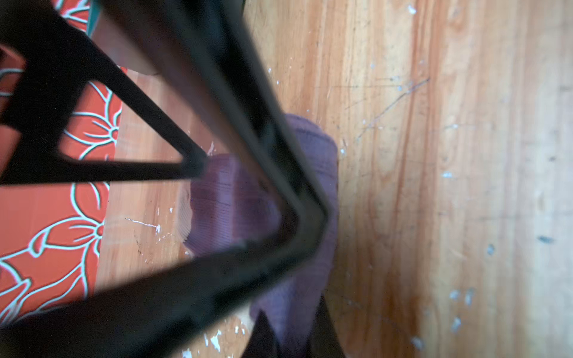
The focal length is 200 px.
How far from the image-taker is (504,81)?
6.8 centimetres

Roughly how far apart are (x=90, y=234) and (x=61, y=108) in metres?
0.599

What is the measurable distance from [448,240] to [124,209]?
0.489m

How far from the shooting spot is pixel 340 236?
100 mm

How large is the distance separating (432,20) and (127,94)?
0.470ft

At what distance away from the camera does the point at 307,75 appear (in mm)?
124

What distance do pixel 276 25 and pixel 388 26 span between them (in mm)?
86

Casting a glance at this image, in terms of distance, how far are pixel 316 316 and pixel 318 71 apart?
0.115m

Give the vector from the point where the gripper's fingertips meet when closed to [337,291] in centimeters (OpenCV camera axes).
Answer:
(2.4, 0.3, 0.4)

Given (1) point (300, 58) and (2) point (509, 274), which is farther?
(1) point (300, 58)

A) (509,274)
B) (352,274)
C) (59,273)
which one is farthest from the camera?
(59,273)

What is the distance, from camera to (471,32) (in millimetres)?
75

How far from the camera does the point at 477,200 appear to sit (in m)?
0.069

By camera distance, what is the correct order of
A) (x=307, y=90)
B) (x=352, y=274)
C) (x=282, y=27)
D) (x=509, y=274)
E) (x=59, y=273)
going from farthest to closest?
(x=59, y=273), (x=282, y=27), (x=307, y=90), (x=352, y=274), (x=509, y=274)

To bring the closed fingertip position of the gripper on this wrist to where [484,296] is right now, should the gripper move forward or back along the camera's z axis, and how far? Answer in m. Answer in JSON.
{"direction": "back", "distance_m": 0.028}

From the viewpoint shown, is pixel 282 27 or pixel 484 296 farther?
pixel 282 27

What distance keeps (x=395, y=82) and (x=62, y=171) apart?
0.507 ft

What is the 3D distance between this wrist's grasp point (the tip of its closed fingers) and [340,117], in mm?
84

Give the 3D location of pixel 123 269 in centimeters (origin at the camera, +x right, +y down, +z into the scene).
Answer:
(-28.8, 15.6, 34.4)

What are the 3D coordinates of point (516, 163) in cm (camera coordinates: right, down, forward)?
(7.3, -0.3, 6.4)

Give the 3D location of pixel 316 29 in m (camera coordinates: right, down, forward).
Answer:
(0.016, -0.082, 0.123)

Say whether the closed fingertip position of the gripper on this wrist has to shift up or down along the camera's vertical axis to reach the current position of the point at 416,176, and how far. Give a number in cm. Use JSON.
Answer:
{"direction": "up", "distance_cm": 4.9}

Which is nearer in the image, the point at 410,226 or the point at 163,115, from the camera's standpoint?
the point at 410,226

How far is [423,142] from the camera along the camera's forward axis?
82mm

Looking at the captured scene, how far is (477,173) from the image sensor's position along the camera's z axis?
70 millimetres

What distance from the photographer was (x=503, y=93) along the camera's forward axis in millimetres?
68

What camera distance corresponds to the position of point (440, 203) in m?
0.076
